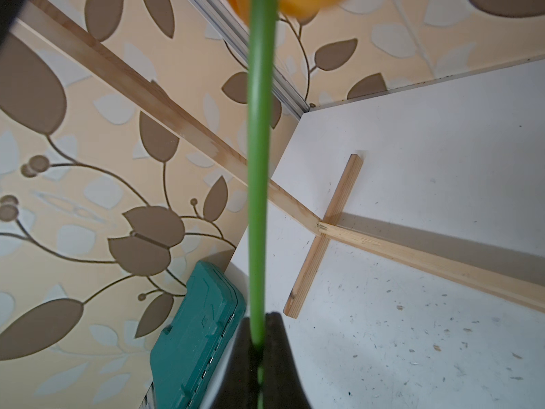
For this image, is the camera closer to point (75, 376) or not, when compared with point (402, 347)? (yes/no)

No

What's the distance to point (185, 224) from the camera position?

20.8 inches

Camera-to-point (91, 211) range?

16.4 inches

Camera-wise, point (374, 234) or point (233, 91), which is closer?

Point (374, 234)

